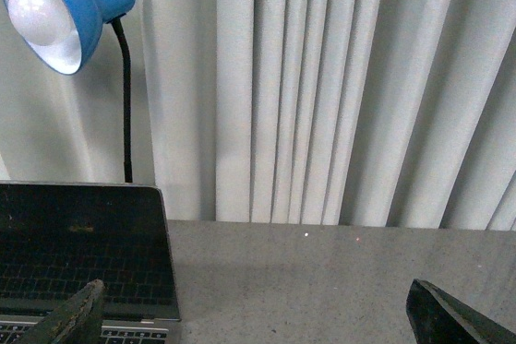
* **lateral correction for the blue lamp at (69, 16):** Left
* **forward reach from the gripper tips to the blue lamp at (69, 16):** 32cm
